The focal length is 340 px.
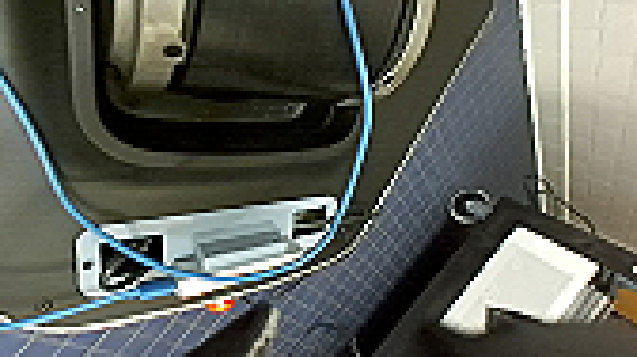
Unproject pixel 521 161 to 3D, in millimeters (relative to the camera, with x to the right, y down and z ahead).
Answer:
(869, -111, 1419)

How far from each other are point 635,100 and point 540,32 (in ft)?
1.124

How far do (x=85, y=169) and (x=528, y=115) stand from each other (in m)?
1.485

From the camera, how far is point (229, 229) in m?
0.276

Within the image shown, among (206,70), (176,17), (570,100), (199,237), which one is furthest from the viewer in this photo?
(570,100)

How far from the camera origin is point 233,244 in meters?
0.266

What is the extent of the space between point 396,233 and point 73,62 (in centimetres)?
99.4

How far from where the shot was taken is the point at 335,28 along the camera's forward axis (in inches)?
7.08

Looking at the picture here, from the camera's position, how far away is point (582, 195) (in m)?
1.495

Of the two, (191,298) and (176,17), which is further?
(191,298)

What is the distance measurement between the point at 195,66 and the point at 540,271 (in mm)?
1045

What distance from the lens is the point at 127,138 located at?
20.5 cm

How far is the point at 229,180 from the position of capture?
0.857ft

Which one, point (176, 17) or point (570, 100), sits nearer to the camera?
point (176, 17)

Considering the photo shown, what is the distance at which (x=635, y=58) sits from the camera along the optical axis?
917mm

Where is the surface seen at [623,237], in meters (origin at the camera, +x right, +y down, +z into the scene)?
(1.409, 0.225, 1.535)

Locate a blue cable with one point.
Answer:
(365, 142)

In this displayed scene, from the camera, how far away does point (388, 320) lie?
1247mm
